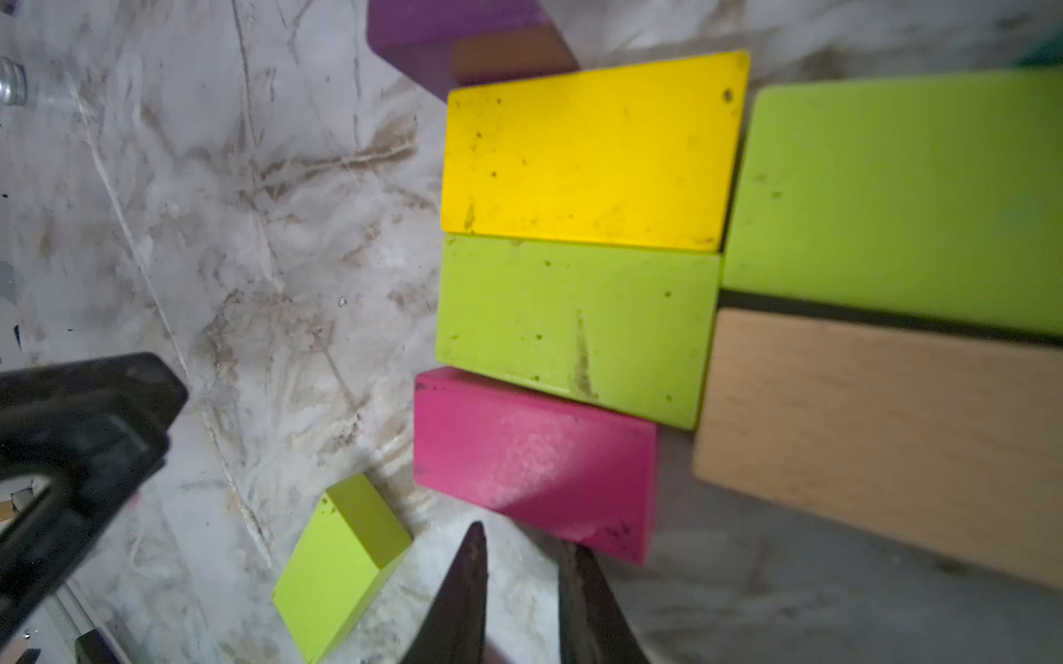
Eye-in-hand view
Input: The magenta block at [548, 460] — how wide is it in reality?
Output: 29 millimeters
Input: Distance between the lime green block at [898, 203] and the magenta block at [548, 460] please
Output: 69 millimeters
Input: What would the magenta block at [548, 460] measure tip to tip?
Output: 58 millimeters
